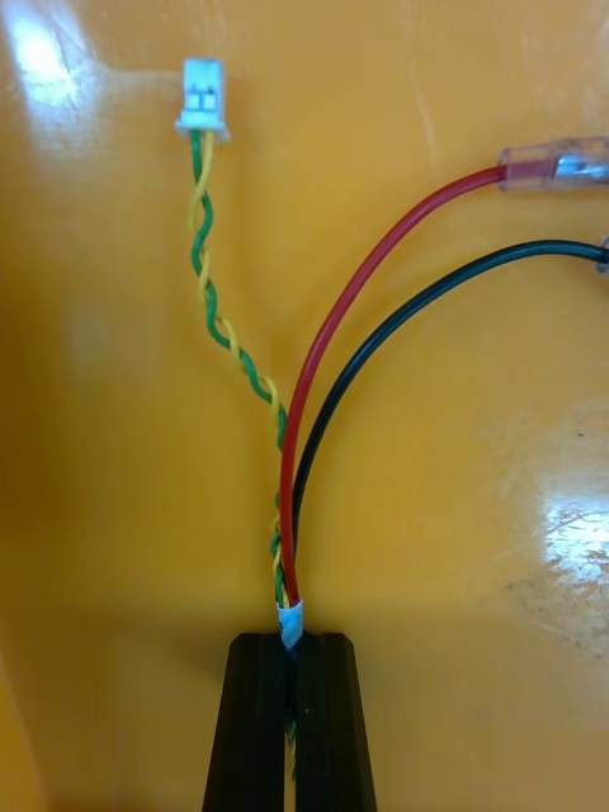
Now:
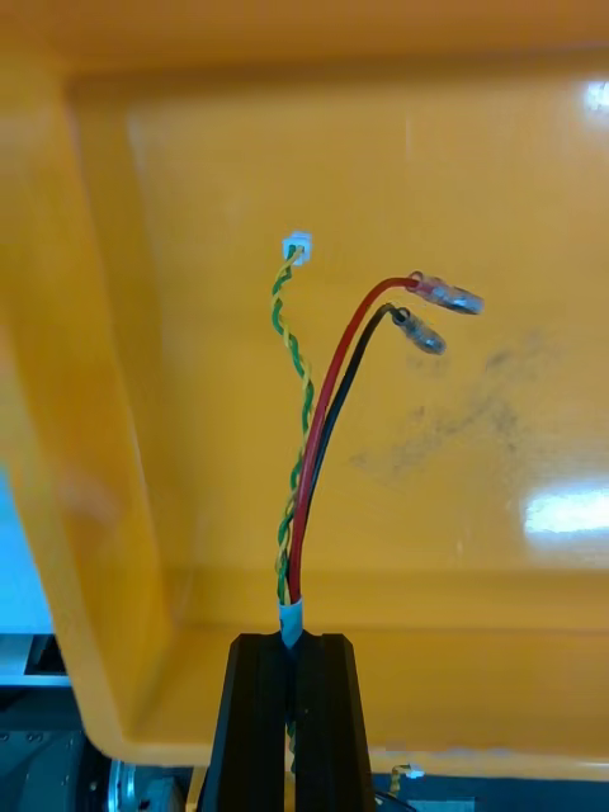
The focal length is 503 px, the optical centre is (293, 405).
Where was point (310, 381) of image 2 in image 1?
moved
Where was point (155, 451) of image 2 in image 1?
[19, 560]
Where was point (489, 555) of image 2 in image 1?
out of view
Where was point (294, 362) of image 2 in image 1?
moved
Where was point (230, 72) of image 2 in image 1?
out of view
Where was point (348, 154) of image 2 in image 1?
out of view
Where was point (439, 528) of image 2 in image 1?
out of view
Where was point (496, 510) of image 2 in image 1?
out of view
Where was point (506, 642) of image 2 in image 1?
out of view
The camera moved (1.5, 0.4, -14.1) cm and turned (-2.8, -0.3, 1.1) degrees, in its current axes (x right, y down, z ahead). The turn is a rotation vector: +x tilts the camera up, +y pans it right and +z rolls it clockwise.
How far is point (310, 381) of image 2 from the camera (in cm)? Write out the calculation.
Same point in image 1: it moved, so can't triangulate
Depth ≈ 21.2 cm
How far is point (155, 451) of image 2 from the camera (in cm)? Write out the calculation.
Same point in image 1: (19, 560)
Lens distortion: small
Corrected for the turn = (19, 560) rotated by (2.8, 0.3, -1.1) degrees = (29, 538)
Disparity in x = 29 - 155 = -126 px
Pixels from centre = 29 - 293 = -264 px
Depth = (focal length · move right - pixels from centre · move ahead) / disparity = (503 · 1.5 - (-264) · (-14.1)) / (-126) = (754.5 - 3722.4) / (-126) = -2967.9 / (-126) = 23.6 cm
